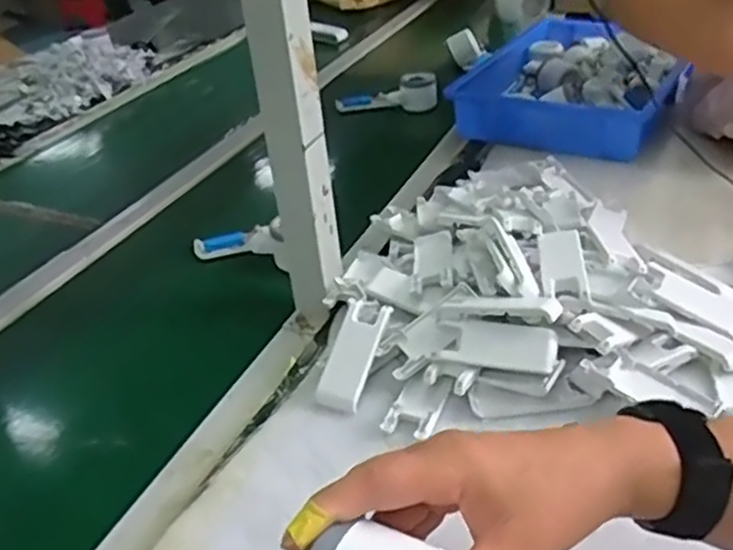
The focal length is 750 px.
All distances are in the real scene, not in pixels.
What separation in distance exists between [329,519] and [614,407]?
36.6 centimetres

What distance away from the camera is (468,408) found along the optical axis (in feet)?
2.042

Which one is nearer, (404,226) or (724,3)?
(724,3)

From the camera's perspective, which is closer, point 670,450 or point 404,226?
point 670,450

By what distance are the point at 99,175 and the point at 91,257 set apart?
40.8 centimetres

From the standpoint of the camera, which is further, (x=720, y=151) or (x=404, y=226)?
(x=720, y=151)

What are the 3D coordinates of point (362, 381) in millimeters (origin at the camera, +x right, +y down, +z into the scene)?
(-4, 91, 640)

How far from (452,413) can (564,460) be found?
0.283m

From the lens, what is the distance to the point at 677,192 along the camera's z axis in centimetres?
85.6

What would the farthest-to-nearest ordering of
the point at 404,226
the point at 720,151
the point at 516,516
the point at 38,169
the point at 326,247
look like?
the point at 38,169
the point at 720,151
the point at 404,226
the point at 326,247
the point at 516,516

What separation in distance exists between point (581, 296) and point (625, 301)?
3.7 cm

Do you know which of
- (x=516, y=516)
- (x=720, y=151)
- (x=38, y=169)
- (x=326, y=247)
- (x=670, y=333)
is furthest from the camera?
(x=38, y=169)

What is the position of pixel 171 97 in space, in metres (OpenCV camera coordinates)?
(-0.351, -0.319, 1.348)

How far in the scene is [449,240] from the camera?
29.63 inches

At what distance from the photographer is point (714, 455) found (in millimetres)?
338

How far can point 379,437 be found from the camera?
23.78 inches

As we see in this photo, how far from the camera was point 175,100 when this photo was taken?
4.439 ft

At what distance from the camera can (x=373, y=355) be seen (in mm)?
652

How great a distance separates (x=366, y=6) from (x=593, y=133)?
0.814 m

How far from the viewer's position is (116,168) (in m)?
1.286

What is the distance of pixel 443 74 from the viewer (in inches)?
72.56

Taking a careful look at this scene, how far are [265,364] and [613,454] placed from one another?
42.6 cm

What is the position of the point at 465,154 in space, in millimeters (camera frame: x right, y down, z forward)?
(138, -167, 1041)
